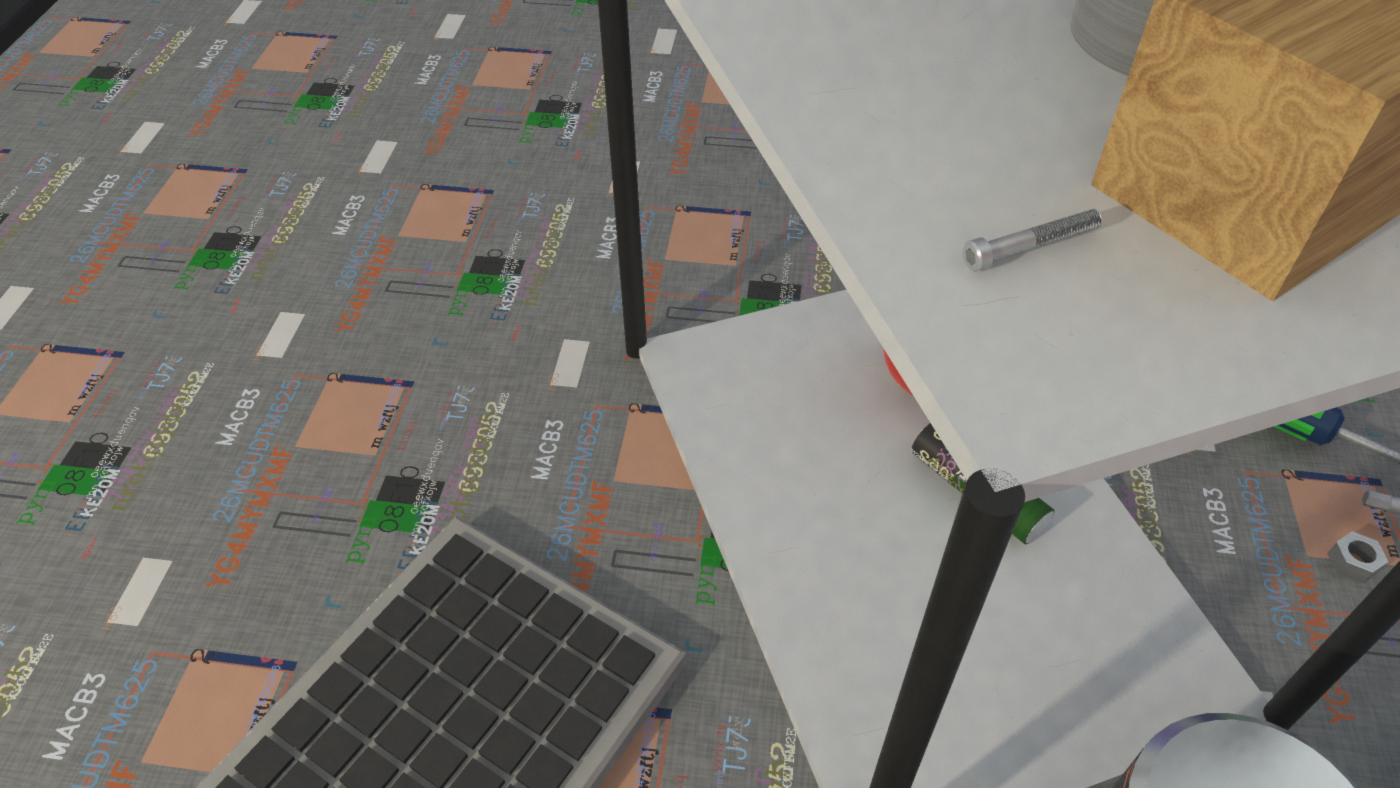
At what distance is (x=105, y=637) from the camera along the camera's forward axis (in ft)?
1.54

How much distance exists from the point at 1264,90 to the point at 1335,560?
34.7cm

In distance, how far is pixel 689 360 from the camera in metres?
0.57

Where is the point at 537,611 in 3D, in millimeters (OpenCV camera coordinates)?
(-71, 95, 462)

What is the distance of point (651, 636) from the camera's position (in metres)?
0.45

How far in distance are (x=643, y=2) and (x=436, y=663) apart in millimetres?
575

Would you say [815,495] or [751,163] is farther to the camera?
[751,163]

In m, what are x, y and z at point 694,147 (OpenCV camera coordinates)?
(-0.004, -0.165, 0.706)

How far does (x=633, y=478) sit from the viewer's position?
52.7 centimetres

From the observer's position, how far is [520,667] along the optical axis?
0.45m

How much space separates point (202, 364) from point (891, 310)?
1.505 ft

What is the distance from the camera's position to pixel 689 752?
43.5cm

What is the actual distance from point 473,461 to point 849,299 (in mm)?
228

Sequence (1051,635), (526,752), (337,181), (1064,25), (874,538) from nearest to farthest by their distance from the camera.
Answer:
(1064,25), (526,752), (1051,635), (874,538), (337,181)

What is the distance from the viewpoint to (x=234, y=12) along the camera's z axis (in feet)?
2.70

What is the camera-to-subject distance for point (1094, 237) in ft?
0.86

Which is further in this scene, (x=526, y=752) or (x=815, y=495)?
(x=815, y=495)

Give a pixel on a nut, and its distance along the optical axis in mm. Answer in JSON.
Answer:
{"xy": [1360, 549], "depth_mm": 493}
